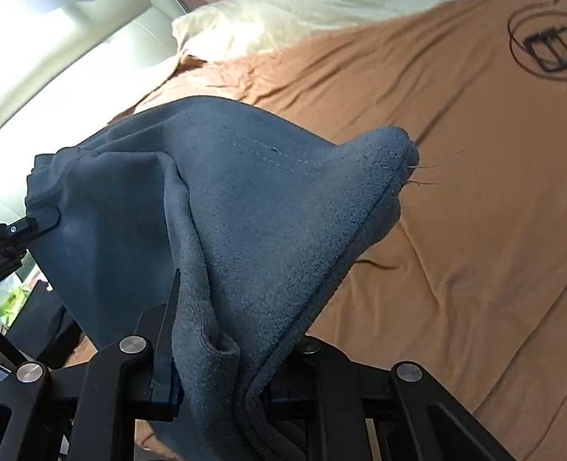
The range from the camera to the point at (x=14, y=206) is 35.4 inches.
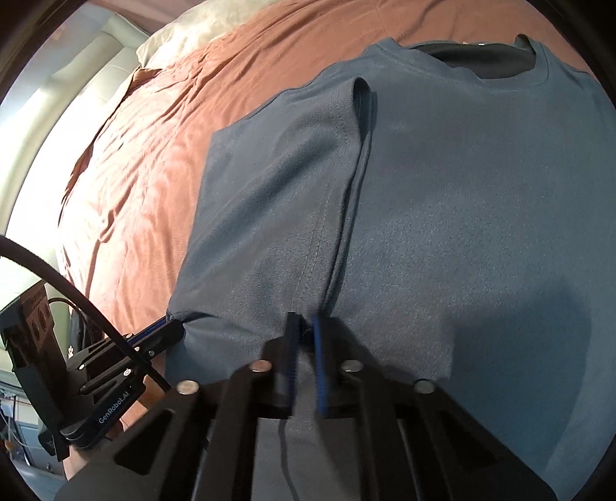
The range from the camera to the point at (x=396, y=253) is 4.9 inches.
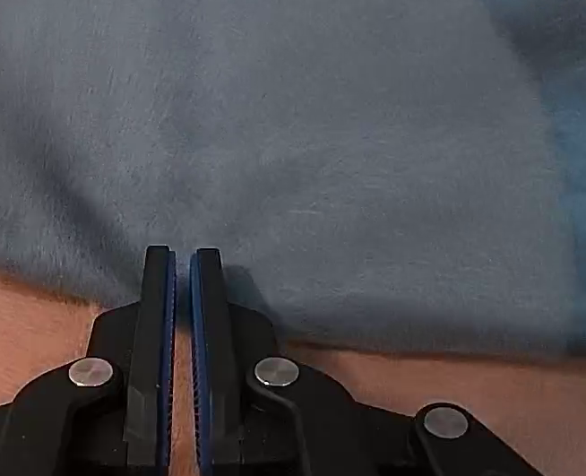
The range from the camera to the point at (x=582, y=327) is 4.7 inches.
